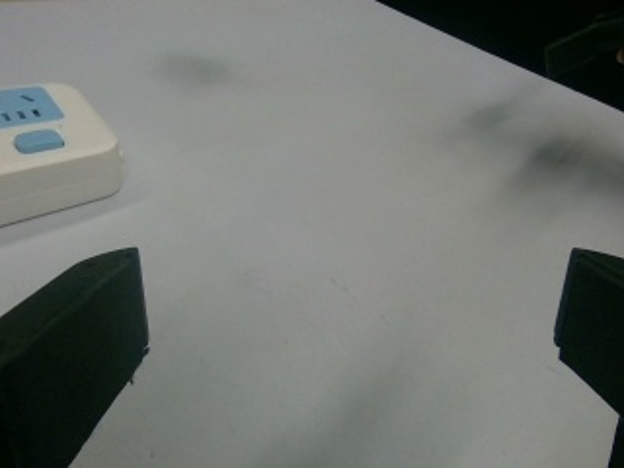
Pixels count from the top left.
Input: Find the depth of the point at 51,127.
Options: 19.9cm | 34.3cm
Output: 19.9cm
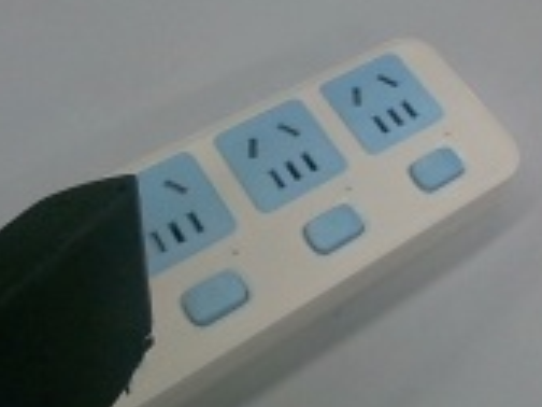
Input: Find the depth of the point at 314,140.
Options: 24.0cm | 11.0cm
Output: 24.0cm
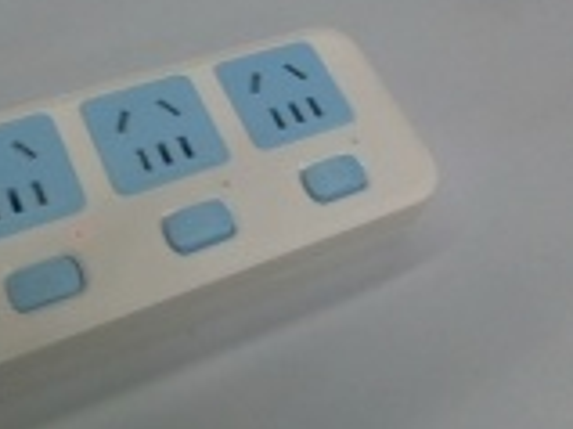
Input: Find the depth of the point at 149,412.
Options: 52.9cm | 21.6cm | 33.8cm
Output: 21.6cm
